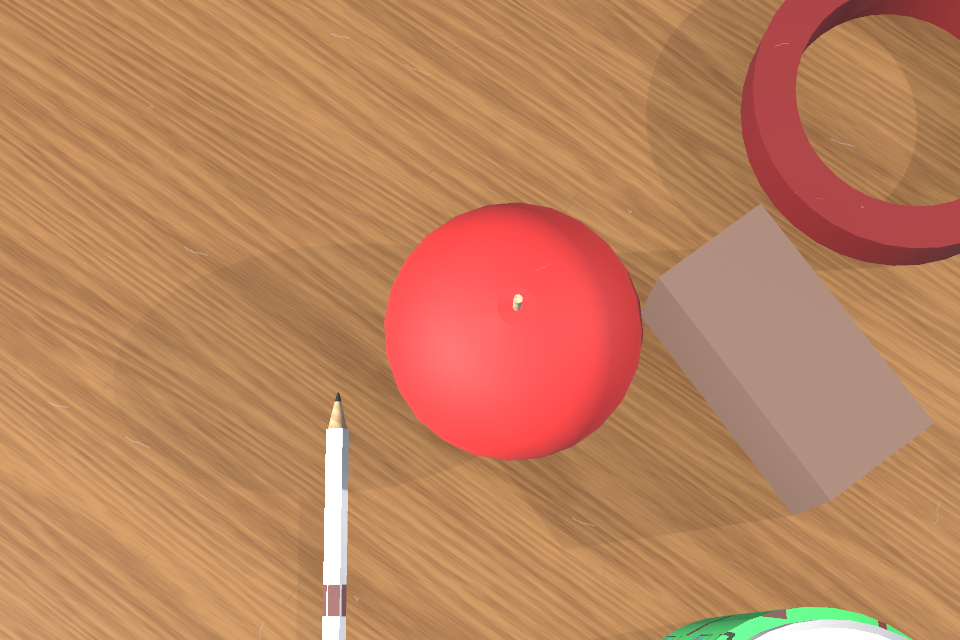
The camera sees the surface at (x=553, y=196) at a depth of 0.534 m.
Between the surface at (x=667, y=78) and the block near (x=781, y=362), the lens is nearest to the block near (x=781, y=362).
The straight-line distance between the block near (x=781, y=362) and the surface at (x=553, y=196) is 0.107 m.
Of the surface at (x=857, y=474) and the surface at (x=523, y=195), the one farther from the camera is the surface at (x=523, y=195).
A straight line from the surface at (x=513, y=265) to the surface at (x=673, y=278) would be 0.052 m long.
